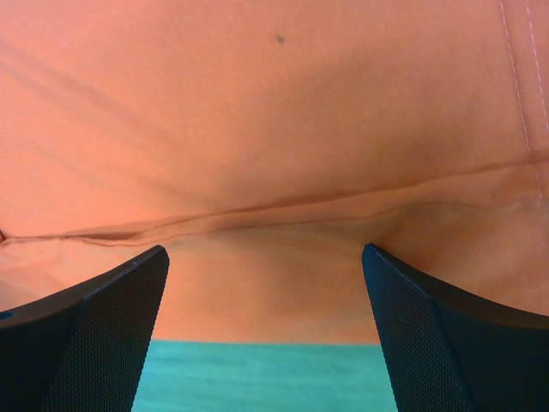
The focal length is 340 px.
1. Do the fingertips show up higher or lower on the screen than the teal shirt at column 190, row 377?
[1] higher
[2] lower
1
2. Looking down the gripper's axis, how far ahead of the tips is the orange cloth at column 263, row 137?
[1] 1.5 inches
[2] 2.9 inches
1
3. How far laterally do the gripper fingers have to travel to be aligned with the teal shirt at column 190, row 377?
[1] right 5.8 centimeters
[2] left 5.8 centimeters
2
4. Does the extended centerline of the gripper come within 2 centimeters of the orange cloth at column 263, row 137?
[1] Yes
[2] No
2
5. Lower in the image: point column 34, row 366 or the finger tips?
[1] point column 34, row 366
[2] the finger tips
1
